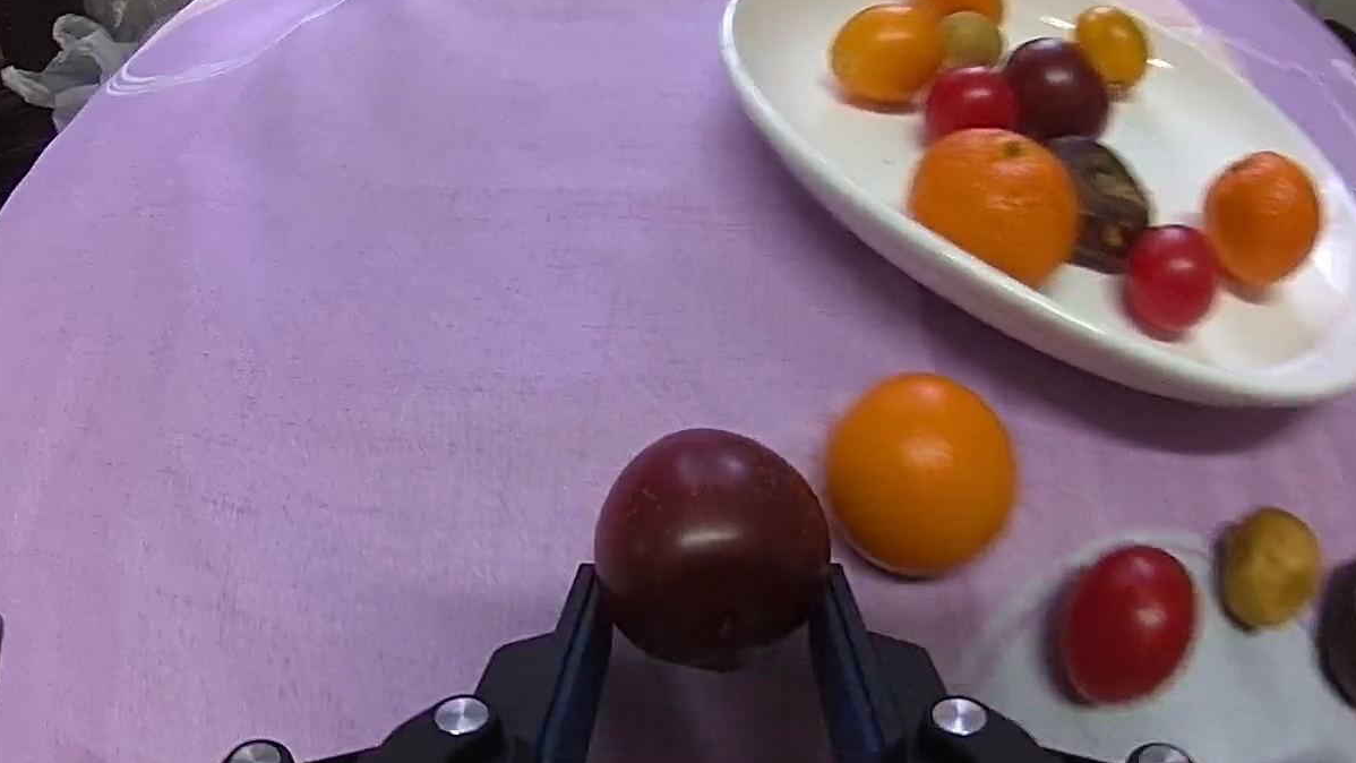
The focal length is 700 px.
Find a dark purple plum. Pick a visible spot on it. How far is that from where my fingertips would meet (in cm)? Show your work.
Where the fingertips would meet: pixel (705, 595), depth ≈ 13.1 cm
Dark purple plum: pixel (711, 547), depth ≈ 9.9 cm
Ahead = object depth - fingertip depth = 9.9 - 13.1 = -3.2 cm
Right of the fingertips ≈ 0.1 cm
Down from the fingertips ≈ -1.6 cm
Distance = √(ahead² + right² + down²) = √((-3.2)² + 0.1² + (-1.6)²) = 3.6 cm
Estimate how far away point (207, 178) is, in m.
0.20
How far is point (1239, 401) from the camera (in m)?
0.13
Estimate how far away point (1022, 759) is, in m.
0.07
